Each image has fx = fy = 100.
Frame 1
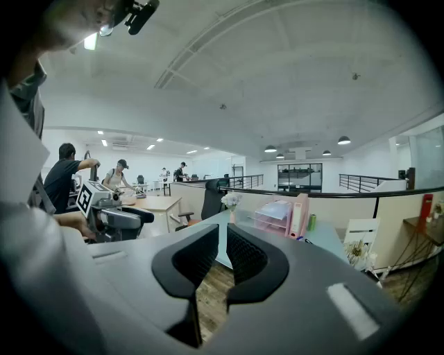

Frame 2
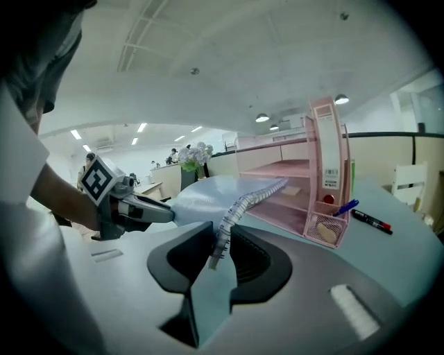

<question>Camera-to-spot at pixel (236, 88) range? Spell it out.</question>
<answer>Ten feet.</answer>
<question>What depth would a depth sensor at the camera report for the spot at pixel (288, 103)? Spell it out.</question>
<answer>Fourteen feet.</answer>
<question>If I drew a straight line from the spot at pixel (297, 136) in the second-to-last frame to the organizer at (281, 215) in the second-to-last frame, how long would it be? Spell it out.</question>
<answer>Twenty feet.</answer>
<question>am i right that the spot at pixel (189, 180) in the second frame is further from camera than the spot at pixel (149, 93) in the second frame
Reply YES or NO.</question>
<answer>NO.</answer>
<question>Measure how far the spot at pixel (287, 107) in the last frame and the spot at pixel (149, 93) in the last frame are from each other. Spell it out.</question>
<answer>Twenty feet.</answer>
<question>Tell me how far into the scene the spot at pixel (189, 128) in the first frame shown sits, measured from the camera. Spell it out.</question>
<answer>Nine feet.</answer>
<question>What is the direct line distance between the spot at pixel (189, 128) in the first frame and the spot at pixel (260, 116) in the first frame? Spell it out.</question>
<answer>Nine feet.</answer>
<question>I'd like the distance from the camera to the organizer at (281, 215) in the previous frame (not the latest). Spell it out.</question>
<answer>Two feet.</answer>
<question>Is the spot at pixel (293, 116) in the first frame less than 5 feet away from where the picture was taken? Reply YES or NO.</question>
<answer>NO.</answer>
